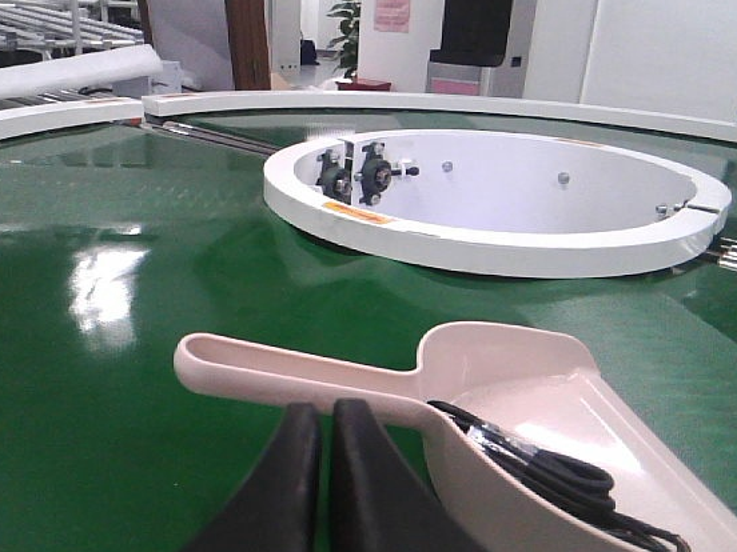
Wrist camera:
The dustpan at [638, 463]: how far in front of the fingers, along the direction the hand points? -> I'd say 21.2 cm.
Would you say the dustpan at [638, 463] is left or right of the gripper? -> Right for the dustpan at [638, 463].
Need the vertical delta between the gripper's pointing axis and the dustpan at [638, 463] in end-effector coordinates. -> Nudge it 16.7 cm down.
